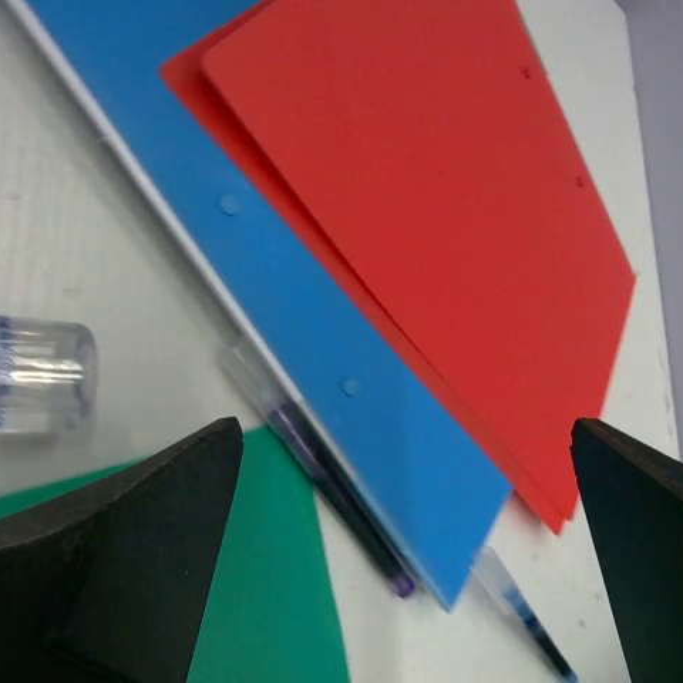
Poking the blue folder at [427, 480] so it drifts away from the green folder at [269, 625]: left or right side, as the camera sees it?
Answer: left
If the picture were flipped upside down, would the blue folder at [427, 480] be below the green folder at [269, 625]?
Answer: yes
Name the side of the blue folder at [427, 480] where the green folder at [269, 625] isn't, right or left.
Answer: right
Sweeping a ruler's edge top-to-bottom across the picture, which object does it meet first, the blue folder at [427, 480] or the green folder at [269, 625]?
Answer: the blue folder
